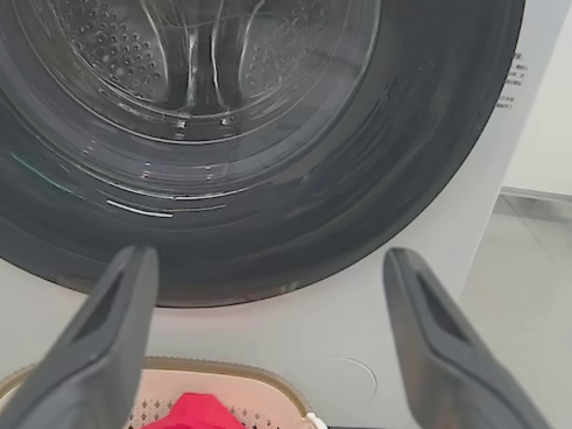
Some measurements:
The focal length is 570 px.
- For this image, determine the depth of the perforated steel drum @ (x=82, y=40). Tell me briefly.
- The depth of the perforated steel drum @ (x=82, y=40) is 451mm.
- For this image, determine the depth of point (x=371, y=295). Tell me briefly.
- The depth of point (x=371, y=295) is 539mm.
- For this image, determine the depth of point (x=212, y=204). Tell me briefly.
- The depth of point (x=212, y=204) is 453mm.
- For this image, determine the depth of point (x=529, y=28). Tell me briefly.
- The depth of point (x=529, y=28) is 425mm.
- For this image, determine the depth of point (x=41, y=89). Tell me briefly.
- The depth of point (x=41, y=89) is 435mm.
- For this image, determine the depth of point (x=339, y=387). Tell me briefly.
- The depth of point (x=339, y=387) is 606mm.
